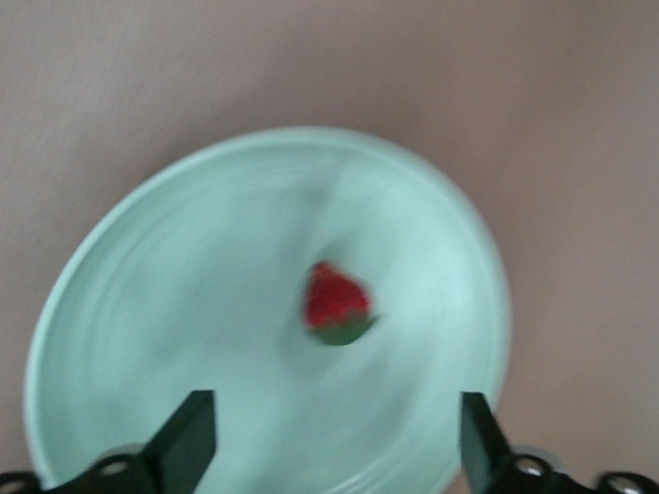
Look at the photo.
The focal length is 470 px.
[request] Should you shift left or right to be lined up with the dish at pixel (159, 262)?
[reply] left
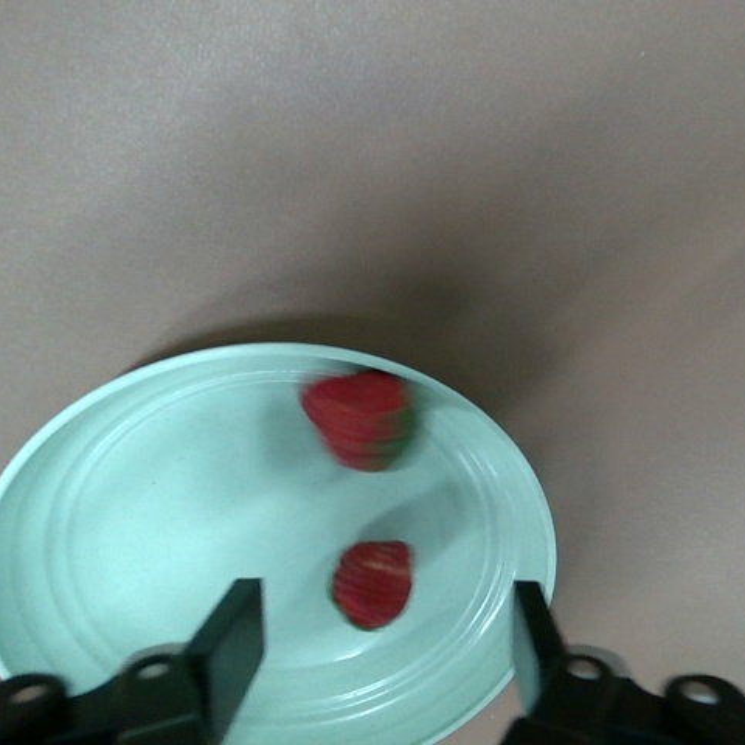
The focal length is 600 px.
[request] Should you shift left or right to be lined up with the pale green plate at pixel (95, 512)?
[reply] left
